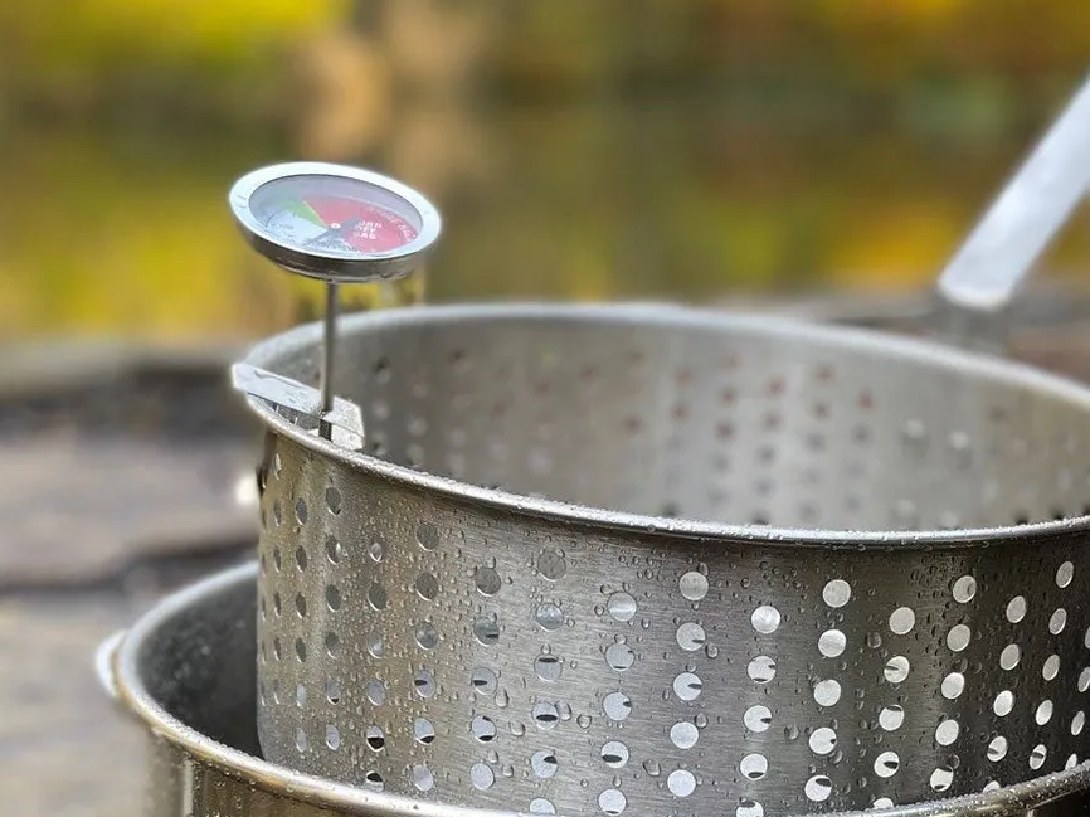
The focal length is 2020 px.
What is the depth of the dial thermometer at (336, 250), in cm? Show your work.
Opposite edges: (331, 163), (331, 436)
Actual span ≈ 6.3 cm
Span in pixels = 436 − 163 = 273 px
Distance from the camera = focal length × actual span ÷ span in pixels = 2020 × 6.3 ÷ 273 = 46.6 cm
